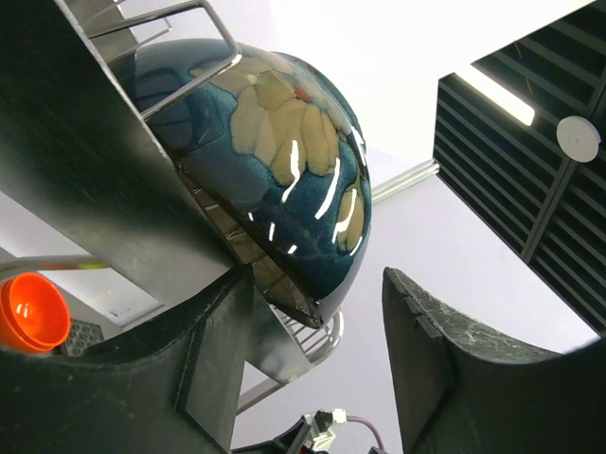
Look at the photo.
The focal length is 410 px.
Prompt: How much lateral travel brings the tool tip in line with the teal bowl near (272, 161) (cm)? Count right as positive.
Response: -1.1

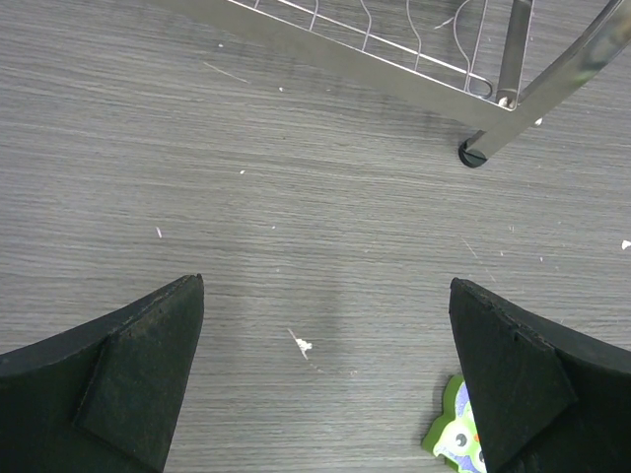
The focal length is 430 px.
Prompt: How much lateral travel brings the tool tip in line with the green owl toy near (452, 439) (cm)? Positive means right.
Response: +7.9

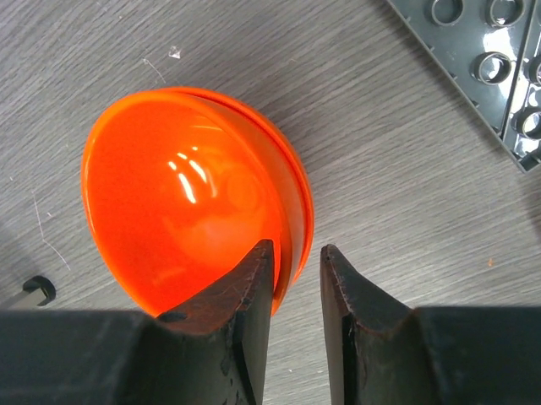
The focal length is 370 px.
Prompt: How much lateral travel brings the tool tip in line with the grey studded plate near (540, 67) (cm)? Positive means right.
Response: +10.5

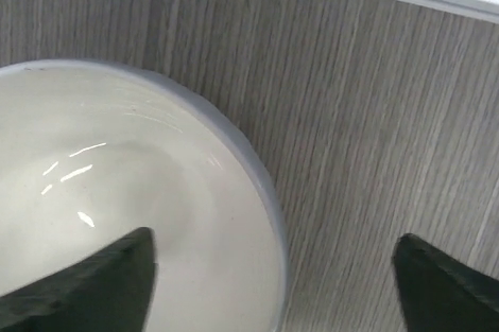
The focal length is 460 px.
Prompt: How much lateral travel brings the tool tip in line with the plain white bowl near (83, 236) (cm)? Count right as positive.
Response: -7.6

